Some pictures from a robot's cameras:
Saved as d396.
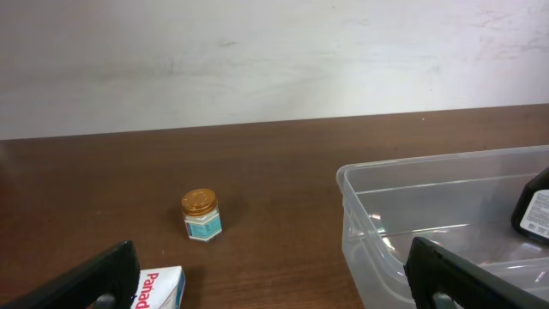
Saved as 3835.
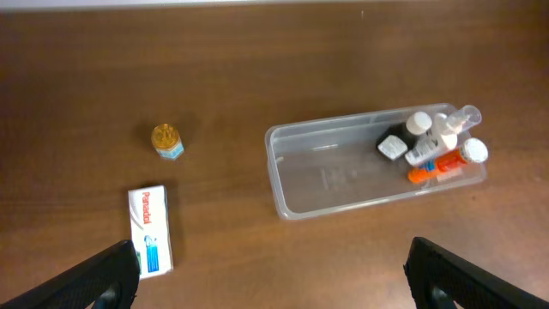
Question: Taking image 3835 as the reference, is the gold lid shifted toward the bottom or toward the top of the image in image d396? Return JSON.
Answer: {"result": "toward the bottom"}

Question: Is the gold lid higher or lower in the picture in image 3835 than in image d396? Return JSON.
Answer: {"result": "higher"}

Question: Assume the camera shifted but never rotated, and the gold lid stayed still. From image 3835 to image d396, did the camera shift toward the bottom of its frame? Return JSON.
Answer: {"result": "no"}

